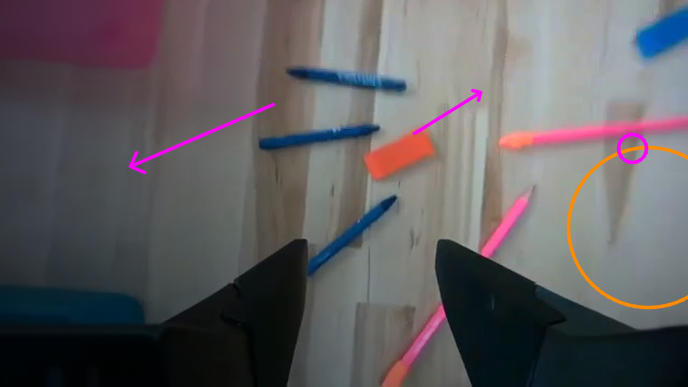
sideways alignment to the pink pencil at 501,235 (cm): right: 10.7
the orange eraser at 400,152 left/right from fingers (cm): right: 2.9
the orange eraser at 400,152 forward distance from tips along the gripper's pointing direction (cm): 15.9
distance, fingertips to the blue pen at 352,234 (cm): 14.7
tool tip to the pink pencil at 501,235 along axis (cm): 14.1
